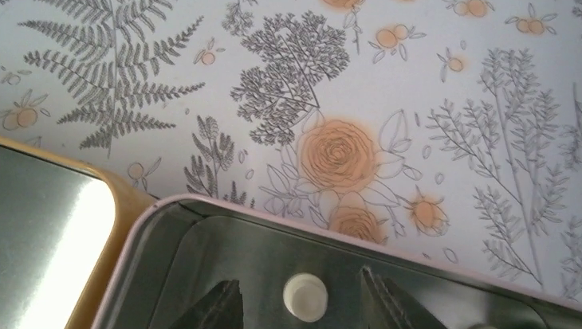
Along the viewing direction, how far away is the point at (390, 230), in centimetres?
17 cm.
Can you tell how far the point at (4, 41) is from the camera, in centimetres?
20 cm.
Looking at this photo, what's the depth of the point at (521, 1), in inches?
8 in.
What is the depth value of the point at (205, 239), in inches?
6 in.
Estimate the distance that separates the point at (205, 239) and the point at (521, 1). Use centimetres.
23 cm.
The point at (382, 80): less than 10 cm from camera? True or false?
False.
